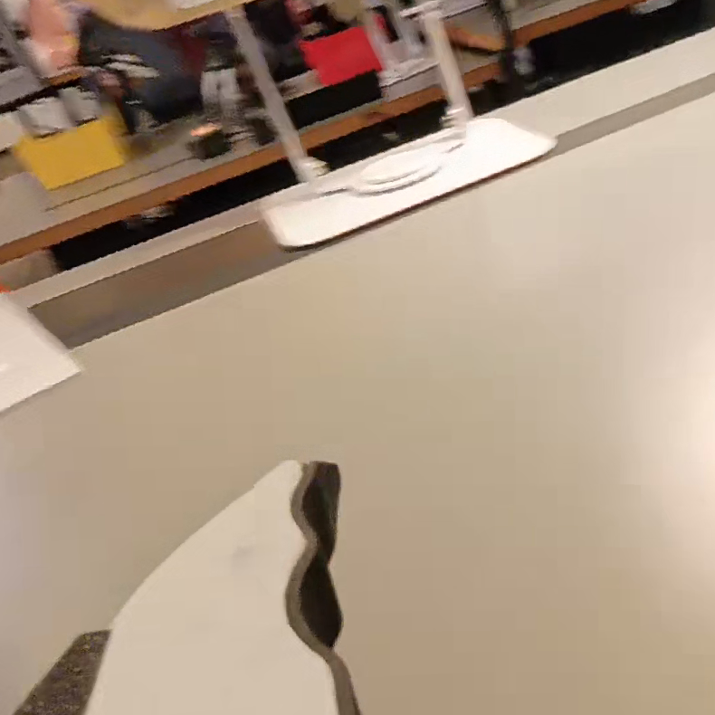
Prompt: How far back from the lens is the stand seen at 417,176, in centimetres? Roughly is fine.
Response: approx. 64 centimetres

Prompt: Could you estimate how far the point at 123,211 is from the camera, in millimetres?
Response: approx. 1796 millimetres

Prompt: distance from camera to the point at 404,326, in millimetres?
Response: approx. 431 millimetres

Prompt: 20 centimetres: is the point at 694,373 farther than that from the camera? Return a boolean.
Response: true

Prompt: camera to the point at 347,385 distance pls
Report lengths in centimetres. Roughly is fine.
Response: approx. 40 centimetres

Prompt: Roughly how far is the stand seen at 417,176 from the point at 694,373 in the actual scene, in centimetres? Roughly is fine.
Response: approx. 38 centimetres

